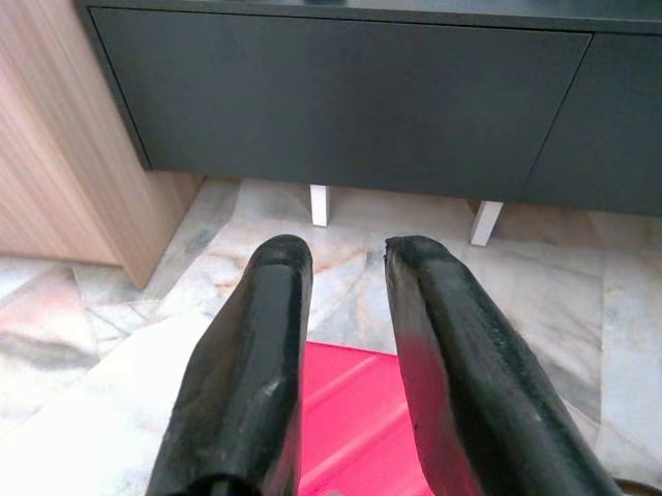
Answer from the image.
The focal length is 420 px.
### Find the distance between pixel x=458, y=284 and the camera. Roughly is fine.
70 mm

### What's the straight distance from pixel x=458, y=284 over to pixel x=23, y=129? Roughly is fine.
754 mm

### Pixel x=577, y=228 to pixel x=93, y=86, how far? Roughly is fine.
1078 mm

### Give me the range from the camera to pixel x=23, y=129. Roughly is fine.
623 mm

